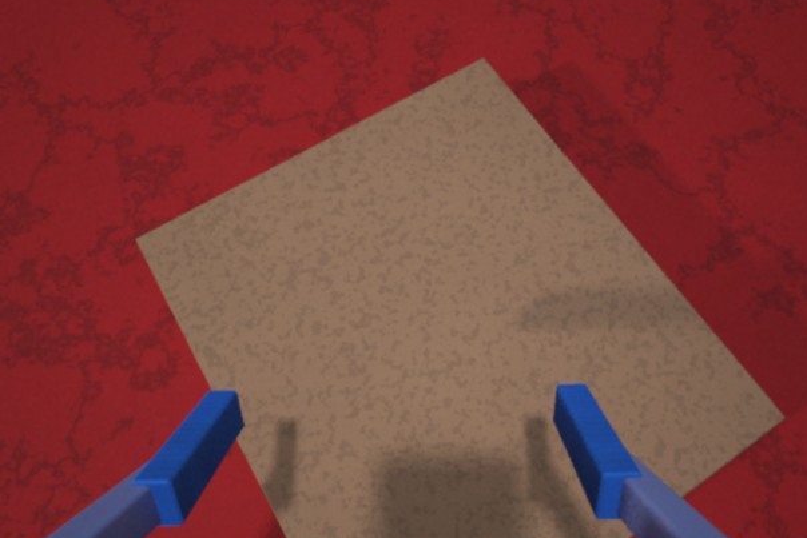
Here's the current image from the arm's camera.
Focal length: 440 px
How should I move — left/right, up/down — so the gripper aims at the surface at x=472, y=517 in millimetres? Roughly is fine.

Right: 28 mm, down: 71 mm.

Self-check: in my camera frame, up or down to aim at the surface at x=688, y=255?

Up.

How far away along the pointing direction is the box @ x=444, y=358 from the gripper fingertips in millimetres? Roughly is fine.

65 mm.

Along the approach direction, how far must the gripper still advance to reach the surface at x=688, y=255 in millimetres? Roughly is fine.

136 mm.

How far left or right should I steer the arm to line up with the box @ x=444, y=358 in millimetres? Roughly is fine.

Right: 17 mm.

